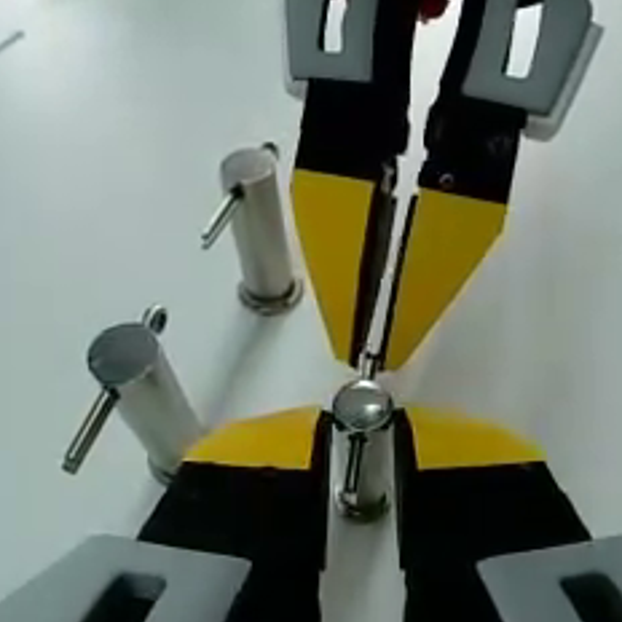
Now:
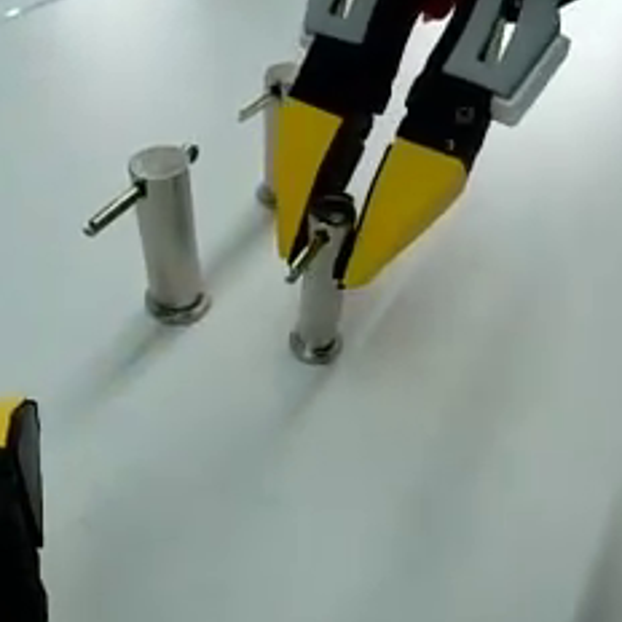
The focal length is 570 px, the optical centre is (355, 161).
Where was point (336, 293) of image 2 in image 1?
[374, 453]
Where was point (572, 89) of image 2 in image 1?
hidden
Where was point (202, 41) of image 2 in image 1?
[135, 95]
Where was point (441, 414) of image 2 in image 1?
hidden
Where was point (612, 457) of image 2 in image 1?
out of view
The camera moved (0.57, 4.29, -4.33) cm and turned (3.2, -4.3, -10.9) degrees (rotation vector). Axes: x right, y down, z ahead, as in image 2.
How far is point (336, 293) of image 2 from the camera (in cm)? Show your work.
Same point in image 1: (374, 453)
Lens distortion: too large to triangulate
Depth by eye ≈ 17.3 cm
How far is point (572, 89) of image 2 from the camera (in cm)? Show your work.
Same point in image 1: hidden, so can't triangulate
Depth by eye ≈ 41.3 cm
